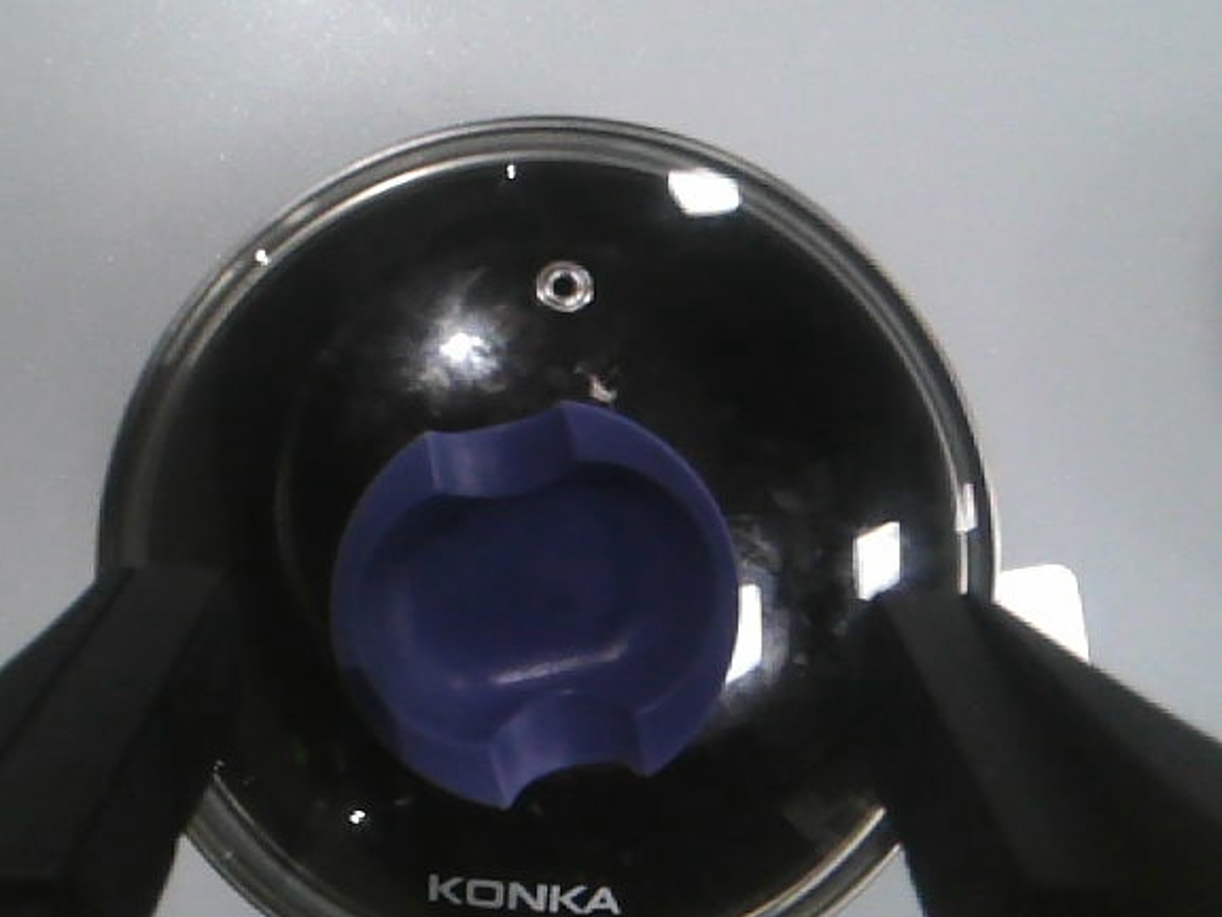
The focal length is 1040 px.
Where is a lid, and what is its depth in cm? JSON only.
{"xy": [716, 852], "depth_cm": 19.2}
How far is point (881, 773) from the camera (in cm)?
10.3
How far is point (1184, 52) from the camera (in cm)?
28.7
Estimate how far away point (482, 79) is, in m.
0.29
